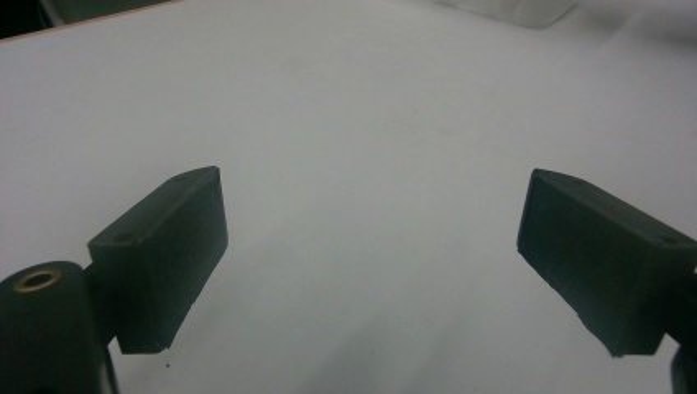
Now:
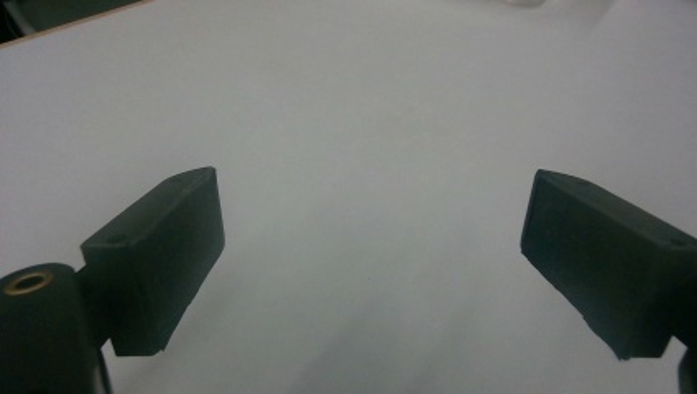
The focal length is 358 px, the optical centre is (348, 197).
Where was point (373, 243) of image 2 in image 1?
[373, 223]
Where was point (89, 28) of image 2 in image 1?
[125, 21]
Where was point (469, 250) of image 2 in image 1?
[459, 235]
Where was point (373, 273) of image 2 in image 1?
[371, 248]
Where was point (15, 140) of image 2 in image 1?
[55, 112]
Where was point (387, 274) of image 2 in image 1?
[383, 250]
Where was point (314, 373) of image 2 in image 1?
[312, 326]
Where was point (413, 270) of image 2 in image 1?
[407, 248]
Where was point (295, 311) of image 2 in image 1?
[298, 273]
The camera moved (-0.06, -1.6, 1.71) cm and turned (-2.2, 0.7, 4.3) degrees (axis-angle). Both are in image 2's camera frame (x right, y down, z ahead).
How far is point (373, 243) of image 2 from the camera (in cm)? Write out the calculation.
In image 1: (373, 223)
Lens distortion: small
With the camera's turn undone = (373, 223) rotated by (2.2, -0.7, -4.3) degrees = (370, 207)
Parallax in y = 207 - 243 = -36 px
Pixels from centre = 207 - 197 = 10 px
Depth = (focal length * move down - pixels from centre * move ahead) / parallax = (358 * (-1.6) - 10 * 1.71) / (-36) = (-572.8 - 17.1) / (-36) = -589.9 / (-36) = 16.4 cm
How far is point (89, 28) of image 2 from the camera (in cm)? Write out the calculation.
In image 1: (125, 21)
Lens distortion: small
With the camera's turn undone = (125, 21) rotated by (2.2, -0.7, -4.3) degrees = (101, 20)
Parallax in x = 101 - 89 = 12 px
Pixels from centre = 101 - 348 = -247 px
Depth = (focal length * move right - pixels from centre * move ahead) / parallax = (358 * (-0.06) - (-247) * 1.71) / 12 = (-21.48 - (-422.37)) / 12 = 400.89 / 12 = 33.4 cm
